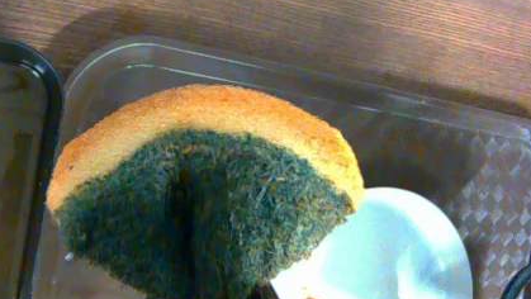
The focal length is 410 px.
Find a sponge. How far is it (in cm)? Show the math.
Position in the image: (204, 190)
Endpoints: (103, 267), (301, 109)
Apparent size = √((301 − 103)² + (267 − 109)²) = 253 px
Actual size ≈ 4.7 cm
Distance = focal length × actual size / apparent size = 410 × 4.7 / 253 = 7.6 cm
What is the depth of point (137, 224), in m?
0.073
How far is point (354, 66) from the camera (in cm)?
28.8
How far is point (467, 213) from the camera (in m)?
0.329
